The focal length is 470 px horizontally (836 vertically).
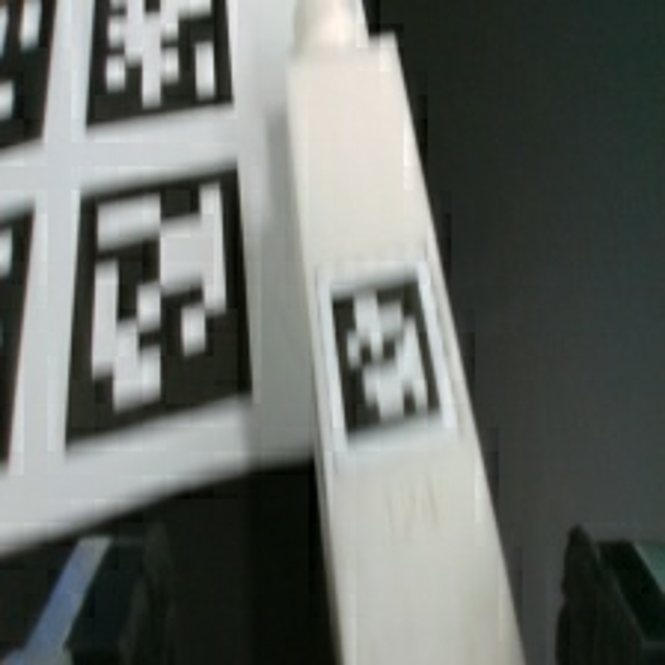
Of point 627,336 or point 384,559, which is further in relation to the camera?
point 627,336

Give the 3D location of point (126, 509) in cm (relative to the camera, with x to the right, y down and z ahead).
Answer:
(-5.2, 2.5, 11.5)

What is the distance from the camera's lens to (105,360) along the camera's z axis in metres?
0.128

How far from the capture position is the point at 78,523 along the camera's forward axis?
0.114m

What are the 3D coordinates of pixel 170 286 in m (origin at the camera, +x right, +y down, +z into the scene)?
(-0.048, -0.007, 0.136)

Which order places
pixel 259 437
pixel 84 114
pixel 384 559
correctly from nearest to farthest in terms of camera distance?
pixel 384 559 < pixel 259 437 < pixel 84 114

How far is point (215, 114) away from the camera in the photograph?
0.516 feet

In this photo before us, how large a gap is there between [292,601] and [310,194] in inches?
2.12

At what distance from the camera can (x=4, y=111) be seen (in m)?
0.156

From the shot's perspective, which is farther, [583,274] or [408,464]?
[583,274]

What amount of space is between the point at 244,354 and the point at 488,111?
0.096 m

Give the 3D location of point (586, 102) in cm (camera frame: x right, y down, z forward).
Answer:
(8.7, -4.4, 16.5)

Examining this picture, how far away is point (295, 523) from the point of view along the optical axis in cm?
11.6

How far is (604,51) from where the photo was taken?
0.567 ft

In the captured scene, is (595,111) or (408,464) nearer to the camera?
(408,464)

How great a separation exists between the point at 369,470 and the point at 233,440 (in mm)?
46

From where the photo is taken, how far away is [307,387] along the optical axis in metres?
0.127

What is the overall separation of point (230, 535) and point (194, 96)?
0.290 feet

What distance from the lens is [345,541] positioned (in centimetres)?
8.5

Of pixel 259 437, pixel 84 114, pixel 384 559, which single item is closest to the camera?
pixel 384 559

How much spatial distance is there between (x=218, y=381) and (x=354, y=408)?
1.92 inches

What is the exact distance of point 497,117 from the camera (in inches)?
6.36

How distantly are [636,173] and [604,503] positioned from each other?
7.1 centimetres
